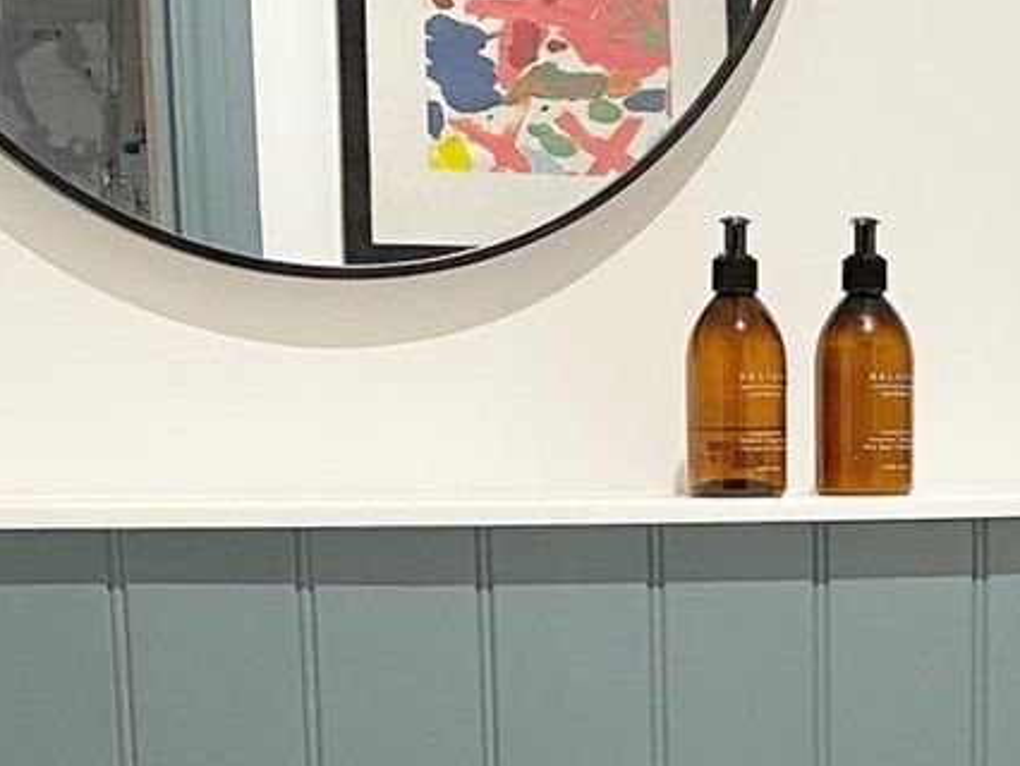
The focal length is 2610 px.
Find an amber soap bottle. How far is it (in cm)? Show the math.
Location: (736, 386)
Edges: (733, 216), (736, 496)
Size in the image = √((736 - 733)² + (496 - 216)²) = 280 px
True size ≈ 18.8 cm
Distance from the camera = focal length · true size / size in the image = 2610 · 18.8 / 280 = 175.2 cm
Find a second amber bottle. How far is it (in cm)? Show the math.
Location: (867, 384)
Edges: (863, 216), (867, 496)
Size in the image = √((867 - 863)² + (496 - 216)²) = 280 px
True size ≈ 19.0 cm
Distance from the camera = focal length · true size / size in the image = 2610 · 19.0 / 280 = 177.1 cm
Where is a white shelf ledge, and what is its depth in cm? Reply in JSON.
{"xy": [743, 506], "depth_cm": 171.4}
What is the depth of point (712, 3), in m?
1.818
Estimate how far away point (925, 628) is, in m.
1.757
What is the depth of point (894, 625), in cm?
175.1
